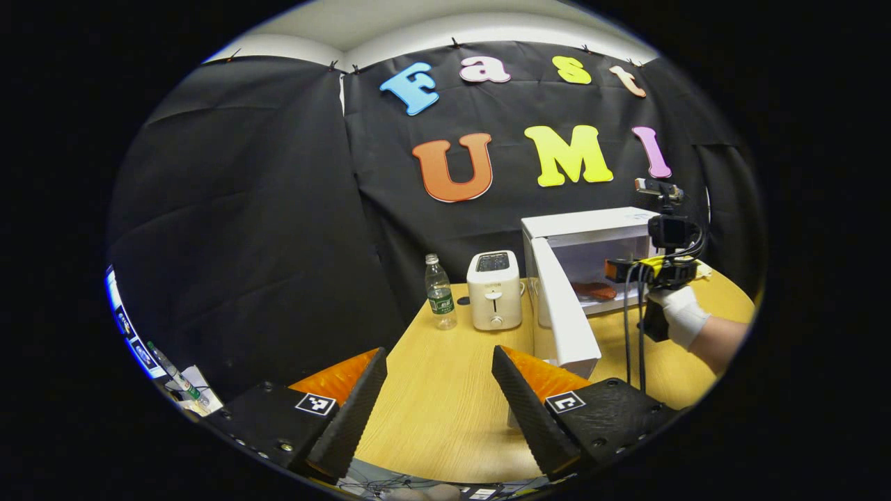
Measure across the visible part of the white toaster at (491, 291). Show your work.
True span: about 12.0 cm
Endpoints: (469, 294), (522, 287)
Span in pixels = sqrt((522 - 469)^2 + (294 - 287)^2) = 53 px
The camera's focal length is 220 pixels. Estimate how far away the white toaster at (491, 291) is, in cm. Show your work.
Depth = focal length * true span / span in pixels = 220 * 12.0 / 53 = 49.8 cm
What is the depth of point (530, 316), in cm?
51.2
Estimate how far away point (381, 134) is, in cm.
76.3
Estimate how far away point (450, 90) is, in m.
0.707
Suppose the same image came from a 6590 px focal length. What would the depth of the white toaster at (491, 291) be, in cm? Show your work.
Depth = focal length * true span / span in pixels = 6590 * 12.0 / 53 = 1492.1 cm
